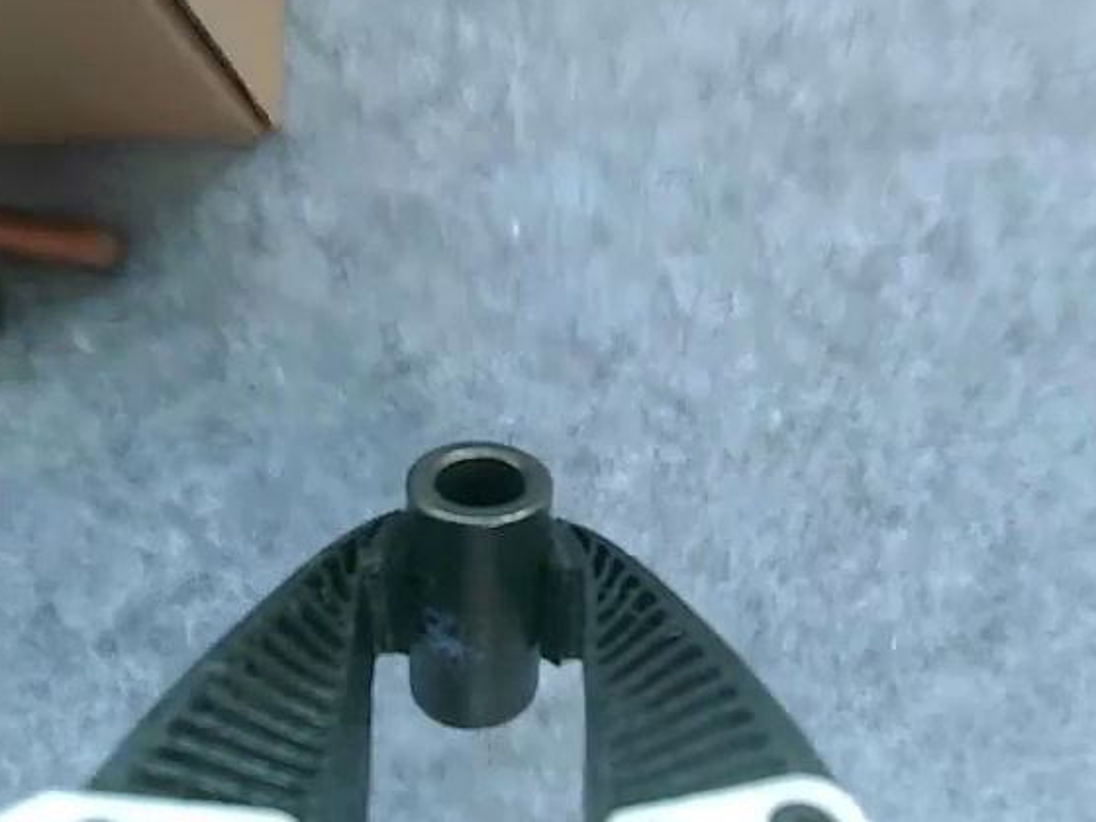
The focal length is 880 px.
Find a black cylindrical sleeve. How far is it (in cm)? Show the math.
Pixel: (475, 595)
Edges: (476, 444), (476, 726)
Apparent size = 726 − 444 = 282 px
Physical size ≈ 3.8 cm
Distance = focal length × physical size / apparent size = 880 × 3.8 / 282 = 11.9 cm
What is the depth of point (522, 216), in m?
0.18
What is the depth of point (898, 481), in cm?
16.8
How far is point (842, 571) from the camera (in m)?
0.17
